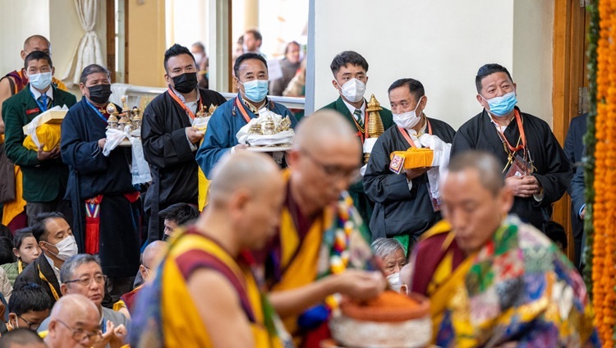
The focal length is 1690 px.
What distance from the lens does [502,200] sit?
5886 mm

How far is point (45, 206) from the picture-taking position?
1521cm

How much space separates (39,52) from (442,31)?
4.25m

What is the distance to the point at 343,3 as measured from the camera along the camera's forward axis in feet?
47.2

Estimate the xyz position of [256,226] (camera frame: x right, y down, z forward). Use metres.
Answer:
(-0.15, 0.16, 5.09)

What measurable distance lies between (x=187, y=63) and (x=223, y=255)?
8220mm

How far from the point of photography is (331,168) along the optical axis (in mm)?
5622

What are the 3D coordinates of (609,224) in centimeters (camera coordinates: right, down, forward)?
(156, 26, 875)

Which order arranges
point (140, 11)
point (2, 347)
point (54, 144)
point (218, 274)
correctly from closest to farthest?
point (218, 274), point (2, 347), point (54, 144), point (140, 11)

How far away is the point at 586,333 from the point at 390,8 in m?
7.98

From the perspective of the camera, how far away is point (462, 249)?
6.05m

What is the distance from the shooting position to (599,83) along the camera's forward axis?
876cm

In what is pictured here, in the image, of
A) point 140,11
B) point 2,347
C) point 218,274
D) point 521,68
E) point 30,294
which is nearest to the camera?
point 218,274

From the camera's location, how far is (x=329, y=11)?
47.6 ft

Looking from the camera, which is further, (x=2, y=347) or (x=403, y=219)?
(x=403, y=219)

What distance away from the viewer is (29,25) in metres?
20.3

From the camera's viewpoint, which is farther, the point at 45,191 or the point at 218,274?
the point at 45,191

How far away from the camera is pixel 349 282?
5.48 m

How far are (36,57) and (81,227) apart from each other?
2089 millimetres

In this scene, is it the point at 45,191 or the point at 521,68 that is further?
the point at 45,191

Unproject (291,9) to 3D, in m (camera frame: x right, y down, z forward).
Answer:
(-0.29, -2.87, 29.41)

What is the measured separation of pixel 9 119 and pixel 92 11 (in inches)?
200

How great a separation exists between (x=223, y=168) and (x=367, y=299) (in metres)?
0.75
